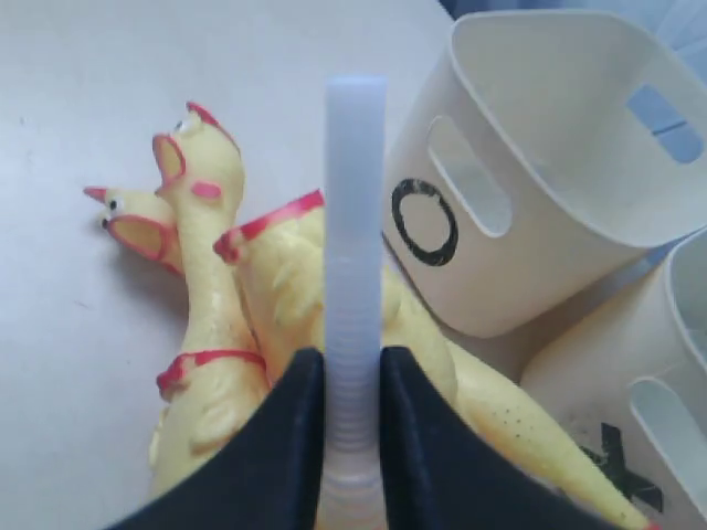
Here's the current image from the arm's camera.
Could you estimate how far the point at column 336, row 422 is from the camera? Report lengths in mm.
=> It's 109 mm away.
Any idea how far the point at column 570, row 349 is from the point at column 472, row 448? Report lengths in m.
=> Around 0.288 m, point to point.
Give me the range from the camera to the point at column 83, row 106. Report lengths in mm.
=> Roughly 384 mm from the viewpoint.
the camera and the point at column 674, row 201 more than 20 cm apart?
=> Yes.
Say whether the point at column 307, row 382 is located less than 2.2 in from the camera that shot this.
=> No.
